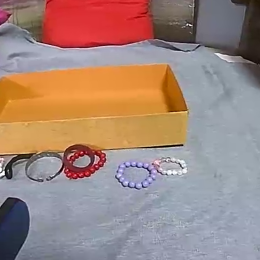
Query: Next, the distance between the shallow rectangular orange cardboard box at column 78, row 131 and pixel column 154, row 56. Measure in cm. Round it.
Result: 45 cm
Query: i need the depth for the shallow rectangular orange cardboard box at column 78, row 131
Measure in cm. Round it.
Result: 45 cm
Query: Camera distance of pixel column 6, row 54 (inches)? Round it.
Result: 31 in
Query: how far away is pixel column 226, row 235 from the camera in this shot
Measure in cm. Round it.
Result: 33 cm
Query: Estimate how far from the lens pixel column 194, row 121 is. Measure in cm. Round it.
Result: 53 cm
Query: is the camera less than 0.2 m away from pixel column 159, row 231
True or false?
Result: false
